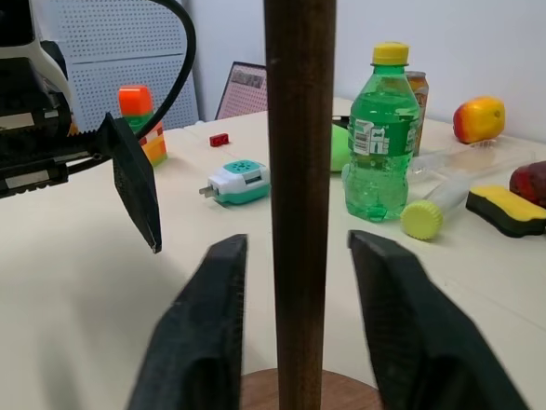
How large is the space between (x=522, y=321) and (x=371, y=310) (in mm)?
223

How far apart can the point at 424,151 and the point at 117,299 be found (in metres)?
0.468

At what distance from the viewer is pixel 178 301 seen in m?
0.068

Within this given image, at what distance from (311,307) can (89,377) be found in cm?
18.4

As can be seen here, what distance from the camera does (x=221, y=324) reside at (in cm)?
6.2

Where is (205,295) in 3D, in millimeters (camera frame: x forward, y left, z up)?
(70, 13, -17)

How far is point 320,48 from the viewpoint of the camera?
6.7 centimetres

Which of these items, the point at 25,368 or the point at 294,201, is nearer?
the point at 294,201

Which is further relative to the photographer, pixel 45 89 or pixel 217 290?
pixel 45 89

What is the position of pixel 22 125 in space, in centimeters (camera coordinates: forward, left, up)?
(16.4, 11.5, 3.7)

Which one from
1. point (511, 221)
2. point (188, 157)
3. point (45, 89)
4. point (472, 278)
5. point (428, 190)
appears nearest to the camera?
point (45, 89)

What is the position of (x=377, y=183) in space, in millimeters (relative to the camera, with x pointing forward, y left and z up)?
(359, -100, 21)

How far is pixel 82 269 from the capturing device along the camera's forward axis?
11.85 inches

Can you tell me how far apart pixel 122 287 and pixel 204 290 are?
0.239 metres

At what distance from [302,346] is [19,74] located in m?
0.162

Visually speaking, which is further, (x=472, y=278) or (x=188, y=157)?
(x=188, y=157)

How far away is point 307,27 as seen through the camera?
6.5cm

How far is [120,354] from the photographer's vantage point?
0.735 ft

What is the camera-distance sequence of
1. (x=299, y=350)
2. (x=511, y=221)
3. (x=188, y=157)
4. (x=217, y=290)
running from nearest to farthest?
(x=217, y=290)
(x=299, y=350)
(x=511, y=221)
(x=188, y=157)

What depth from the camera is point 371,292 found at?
0.292ft

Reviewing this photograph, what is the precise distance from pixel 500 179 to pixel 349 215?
0.214 metres

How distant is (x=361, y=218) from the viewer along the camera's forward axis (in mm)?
380

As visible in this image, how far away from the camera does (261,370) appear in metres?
0.197
